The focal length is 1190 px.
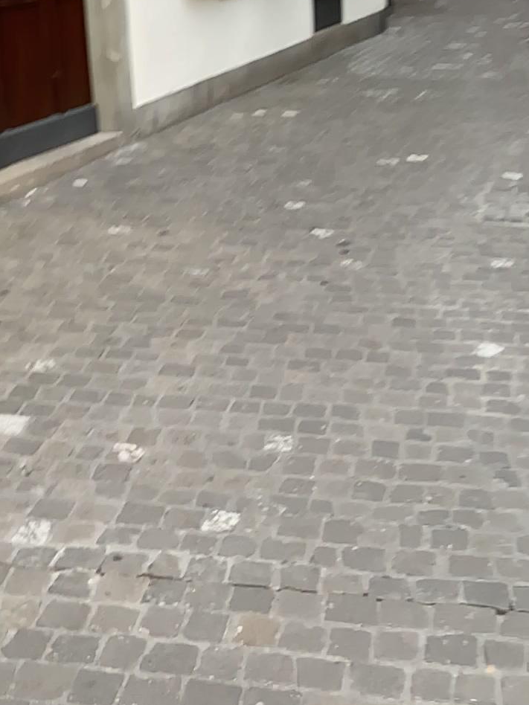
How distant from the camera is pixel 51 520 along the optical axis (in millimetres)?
2926

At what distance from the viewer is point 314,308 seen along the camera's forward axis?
167 inches

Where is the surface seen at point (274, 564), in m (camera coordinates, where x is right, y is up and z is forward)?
(0.02, -0.48, 2.74)

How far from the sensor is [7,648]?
8.05 feet

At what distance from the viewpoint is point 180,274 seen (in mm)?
4571

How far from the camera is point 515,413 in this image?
3.46 metres

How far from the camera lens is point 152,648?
2461 millimetres

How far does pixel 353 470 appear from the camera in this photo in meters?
3.15

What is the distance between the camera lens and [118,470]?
3.17 meters

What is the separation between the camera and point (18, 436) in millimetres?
3343
